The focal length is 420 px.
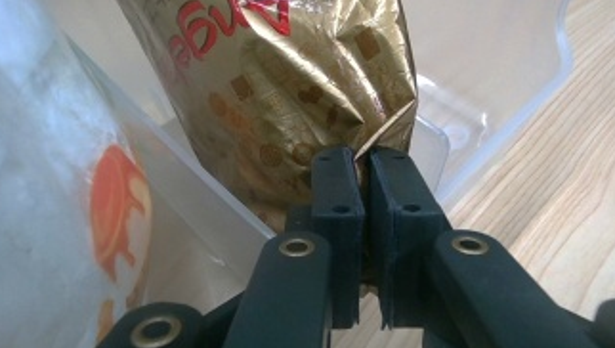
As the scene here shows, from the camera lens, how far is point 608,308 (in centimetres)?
5.7

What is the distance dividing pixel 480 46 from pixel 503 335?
215 millimetres

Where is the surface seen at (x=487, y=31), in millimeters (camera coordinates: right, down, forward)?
(106, -83, 241)

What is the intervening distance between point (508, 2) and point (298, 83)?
0.712ft

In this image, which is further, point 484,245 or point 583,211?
point 583,211

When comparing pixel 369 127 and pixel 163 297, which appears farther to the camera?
pixel 163 297

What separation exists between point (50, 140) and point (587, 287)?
0.583ft

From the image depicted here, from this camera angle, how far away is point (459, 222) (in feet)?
0.55

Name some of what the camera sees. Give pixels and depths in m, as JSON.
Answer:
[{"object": "gold pouch", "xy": [289, 71], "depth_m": 0.104}]

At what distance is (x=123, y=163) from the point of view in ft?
0.39

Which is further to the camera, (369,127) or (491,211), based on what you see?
(491,211)

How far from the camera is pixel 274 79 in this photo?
0.346 ft

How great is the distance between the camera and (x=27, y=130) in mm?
88

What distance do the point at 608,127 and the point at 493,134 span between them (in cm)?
5.9

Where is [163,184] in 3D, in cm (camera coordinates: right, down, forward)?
(-5.9, 0.5, 17.5)

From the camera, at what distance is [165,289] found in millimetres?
155

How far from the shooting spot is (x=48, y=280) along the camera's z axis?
7.9cm

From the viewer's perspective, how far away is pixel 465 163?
18.4 cm
